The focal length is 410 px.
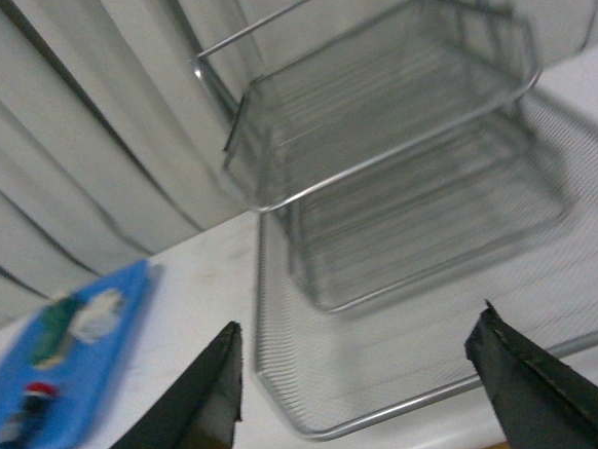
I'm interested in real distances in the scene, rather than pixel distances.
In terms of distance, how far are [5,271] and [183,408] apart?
0.838m

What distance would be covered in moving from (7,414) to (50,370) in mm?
72

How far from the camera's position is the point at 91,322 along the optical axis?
59.2 cm

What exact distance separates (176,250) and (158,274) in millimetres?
59

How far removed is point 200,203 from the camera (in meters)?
0.687

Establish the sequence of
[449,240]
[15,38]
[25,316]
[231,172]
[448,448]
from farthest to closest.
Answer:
[25,316] → [15,38] → [449,240] → [231,172] → [448,448]

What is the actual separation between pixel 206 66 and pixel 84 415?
16.57 inches

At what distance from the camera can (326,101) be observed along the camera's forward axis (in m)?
0.615

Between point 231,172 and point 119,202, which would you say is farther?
point 119,202

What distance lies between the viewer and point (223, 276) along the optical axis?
0.594 meters

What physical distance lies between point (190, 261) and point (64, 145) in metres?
0.253

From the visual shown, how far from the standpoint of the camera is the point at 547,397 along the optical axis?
7.1 centimetres

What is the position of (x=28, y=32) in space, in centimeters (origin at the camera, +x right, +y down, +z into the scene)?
(-34.3, -24.4, 52.5)

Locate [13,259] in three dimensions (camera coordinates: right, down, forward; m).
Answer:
(-0.501, 0.062, 0.720)

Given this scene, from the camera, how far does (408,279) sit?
0.416 m

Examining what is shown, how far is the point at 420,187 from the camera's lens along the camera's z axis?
52.9cm

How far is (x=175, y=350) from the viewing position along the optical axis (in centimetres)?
51.8

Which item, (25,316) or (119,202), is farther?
(25,316)

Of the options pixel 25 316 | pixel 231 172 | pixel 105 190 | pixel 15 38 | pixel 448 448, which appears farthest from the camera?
pixel 25 316

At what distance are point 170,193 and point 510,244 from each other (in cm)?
50.3

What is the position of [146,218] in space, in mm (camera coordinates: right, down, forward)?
(-258, -10, 696)

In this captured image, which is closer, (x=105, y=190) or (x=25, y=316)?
(x=105, y=190)

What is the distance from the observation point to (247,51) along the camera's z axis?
0.568 metres
